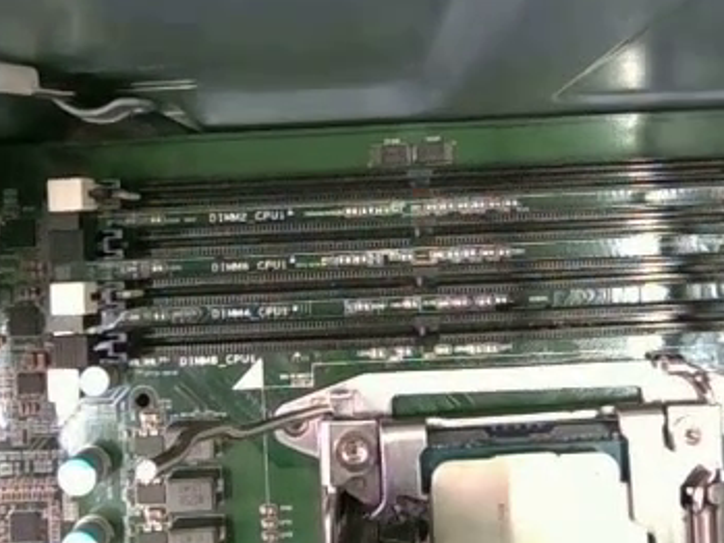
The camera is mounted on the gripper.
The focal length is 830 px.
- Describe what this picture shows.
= It is a close view of a green circuit board inside a computer case, with a row of long dark slots above a processor held in a metal frame.
- Quick one: depth of the point at column 550, row 183 (mm)? A rough figure will do.
= 176
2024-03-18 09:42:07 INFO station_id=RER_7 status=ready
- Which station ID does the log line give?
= RER_7
- Is the cpu @ column 527, row 521 further away from the camera than the point at column 44, row 86? Yes or no?
= Yes.
- Can you tell if the point at column 291, row 179 is more than 400 mm away from the camera? Yes or no?
= No.
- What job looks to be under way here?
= Possibly assembling or servicing a computer.
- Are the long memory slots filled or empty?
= The long memory slots look empty.
